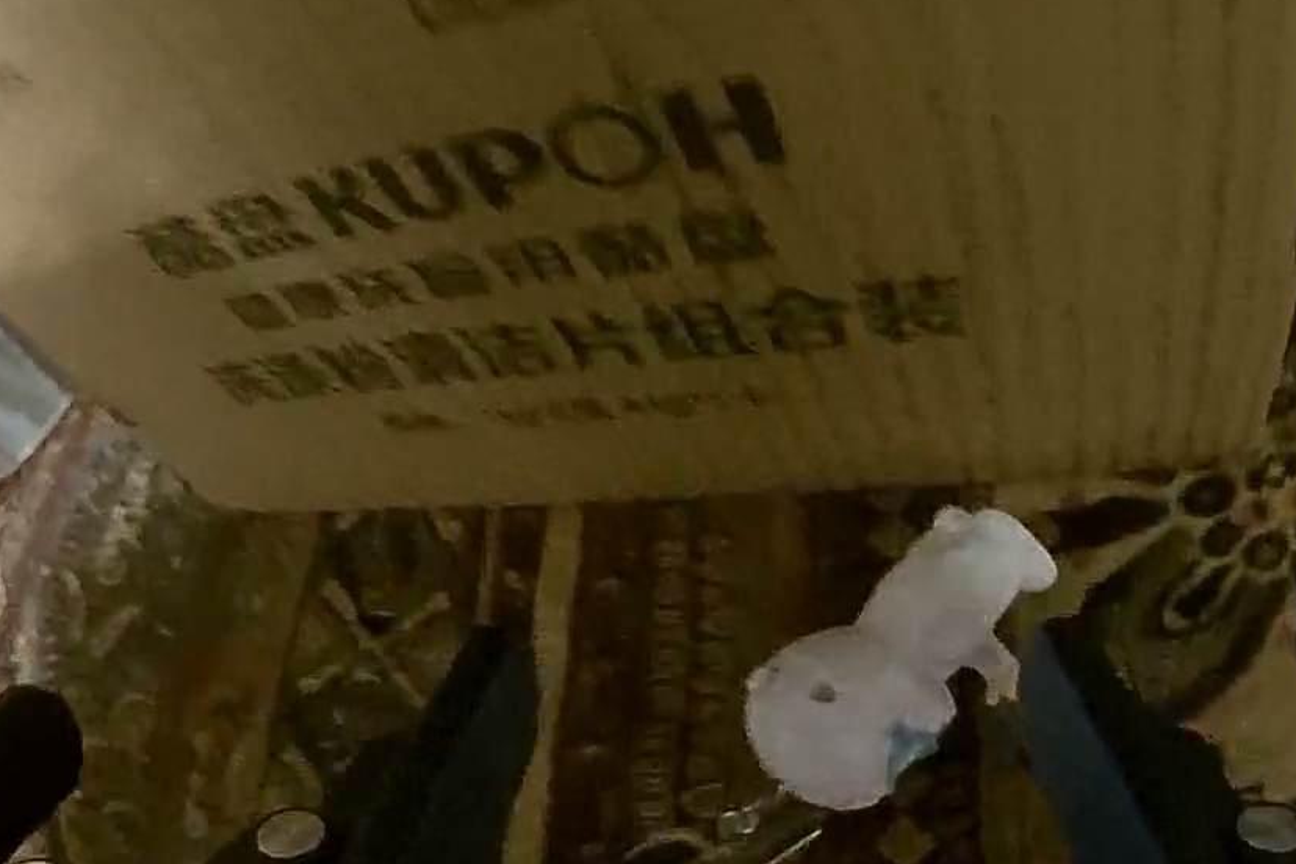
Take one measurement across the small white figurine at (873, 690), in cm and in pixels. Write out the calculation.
Real size ≈ 5.2 cm
Endpoints: (773, 778), (1041, 546)
Apparent size = sqrt((1041 - 773)^2 + (778 - 546)^2) = 354 px
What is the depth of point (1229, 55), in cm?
8.5
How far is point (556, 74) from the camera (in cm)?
9.6
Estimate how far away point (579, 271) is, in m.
0.12
